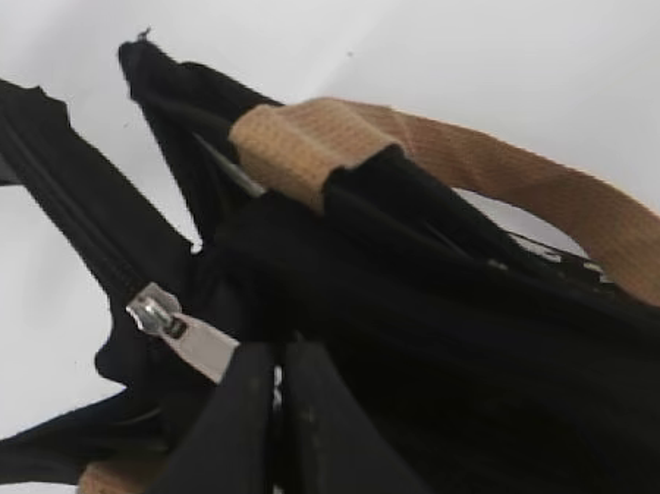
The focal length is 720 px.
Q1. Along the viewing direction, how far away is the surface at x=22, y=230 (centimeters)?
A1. 36.2 centimeters

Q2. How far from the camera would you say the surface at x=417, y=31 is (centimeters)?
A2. 35.8 centimeters

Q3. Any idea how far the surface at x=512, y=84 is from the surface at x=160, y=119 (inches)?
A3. 8.4 inches

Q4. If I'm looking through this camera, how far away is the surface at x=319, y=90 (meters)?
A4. 0.360 meters

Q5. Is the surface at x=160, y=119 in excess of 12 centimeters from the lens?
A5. Yes

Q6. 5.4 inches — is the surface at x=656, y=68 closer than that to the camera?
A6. No

